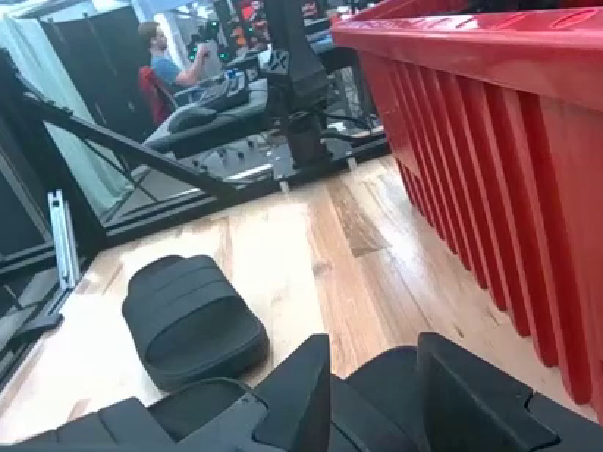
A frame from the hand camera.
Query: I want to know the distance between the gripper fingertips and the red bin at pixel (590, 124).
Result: 3.6 in
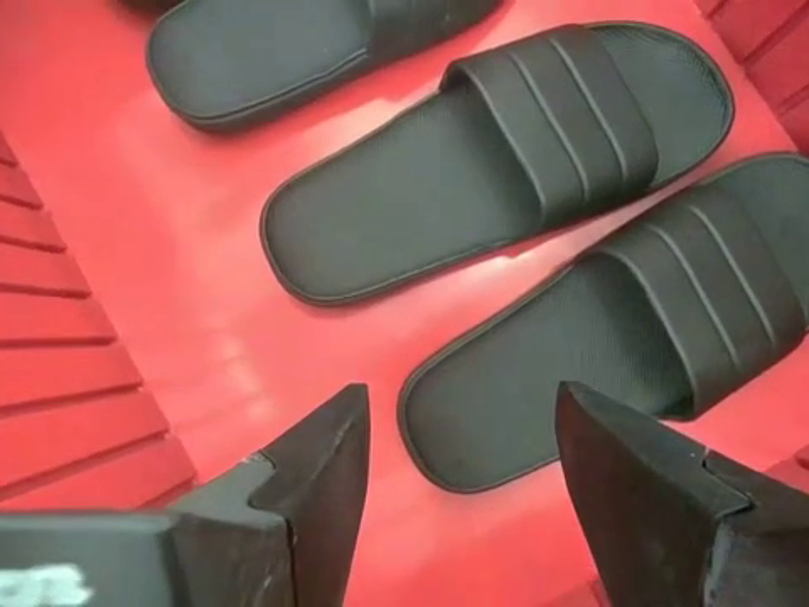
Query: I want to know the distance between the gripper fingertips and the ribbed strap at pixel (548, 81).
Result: 8.0 in
